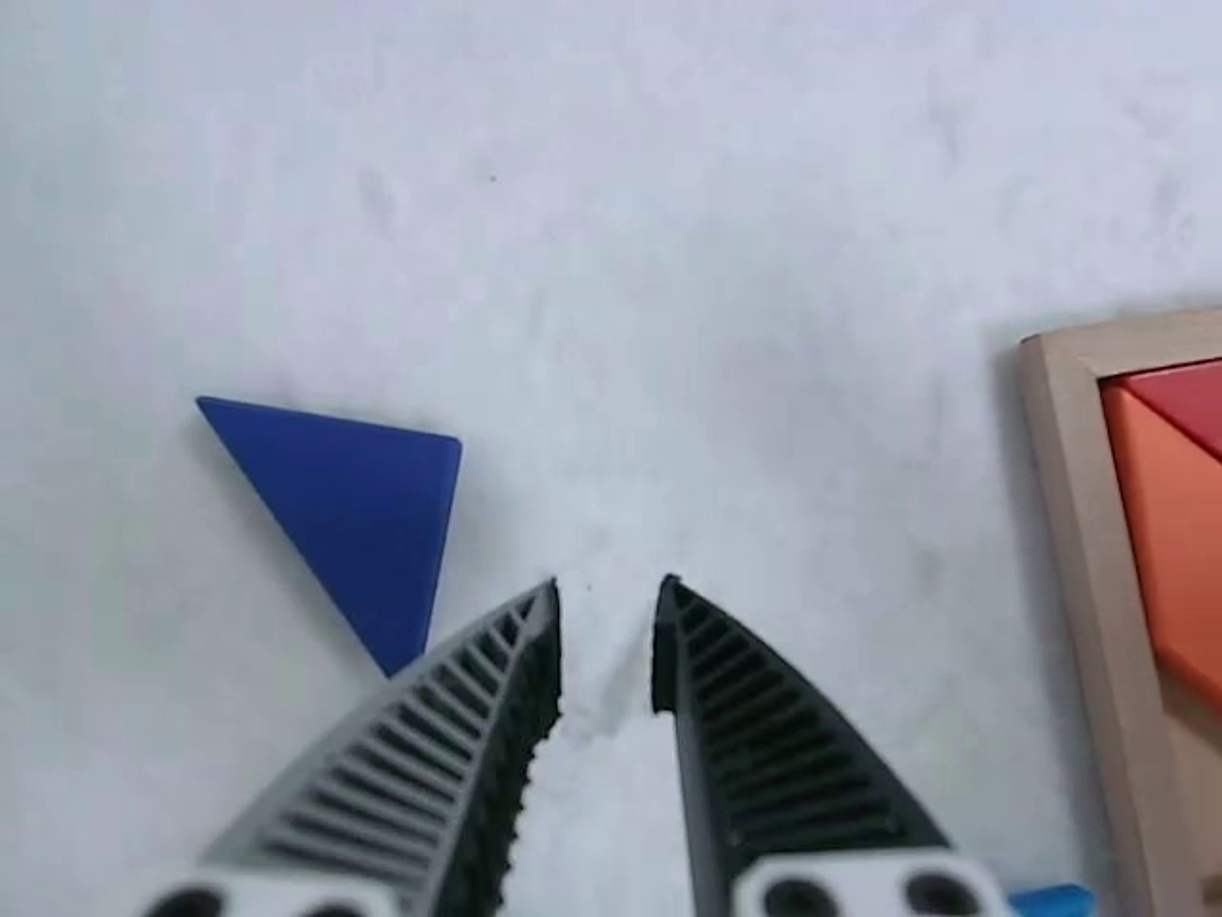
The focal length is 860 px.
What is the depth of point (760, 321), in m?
0.160
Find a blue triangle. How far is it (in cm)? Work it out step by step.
Position in the image: (356, 497)
Edges: (291, 540), (440, 436)
Apparent size = sqrt((440 - 291)**2 + (540 - 436)**2) = 182 px
True size ~ 3.0 cm
Depth = focal length * true size / apparent size = 860 * 3.0 / 182 = 14.2 cm
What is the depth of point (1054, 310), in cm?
16.2
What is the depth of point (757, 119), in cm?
16.3
